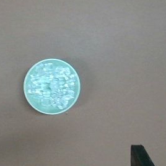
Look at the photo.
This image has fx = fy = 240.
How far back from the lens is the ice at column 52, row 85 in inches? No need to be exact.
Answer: 24 inches
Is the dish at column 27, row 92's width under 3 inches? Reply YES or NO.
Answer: NO
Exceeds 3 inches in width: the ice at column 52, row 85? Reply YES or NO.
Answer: YES
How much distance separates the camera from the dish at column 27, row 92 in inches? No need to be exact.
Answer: 23 inches
